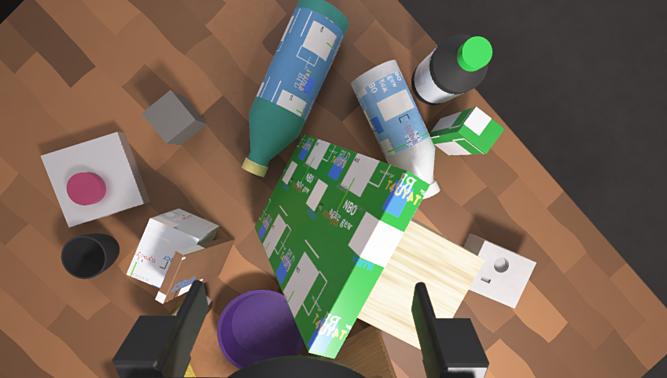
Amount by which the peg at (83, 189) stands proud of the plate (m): 0.011 m
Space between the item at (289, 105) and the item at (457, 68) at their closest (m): 0.101 m
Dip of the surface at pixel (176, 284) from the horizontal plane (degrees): 77°
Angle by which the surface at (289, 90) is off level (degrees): 8°
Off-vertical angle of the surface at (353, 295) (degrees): 69°
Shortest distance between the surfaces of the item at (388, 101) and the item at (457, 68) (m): 0.016 m
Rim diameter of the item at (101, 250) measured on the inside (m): 0.050 m
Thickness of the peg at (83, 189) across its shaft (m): 0.041 m
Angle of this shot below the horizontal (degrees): 85°
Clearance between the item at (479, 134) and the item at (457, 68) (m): 0.019 m
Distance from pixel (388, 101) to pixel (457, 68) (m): 0.082 m
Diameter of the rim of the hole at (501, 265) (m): 0.020 m
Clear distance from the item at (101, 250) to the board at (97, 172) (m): 0.015 m
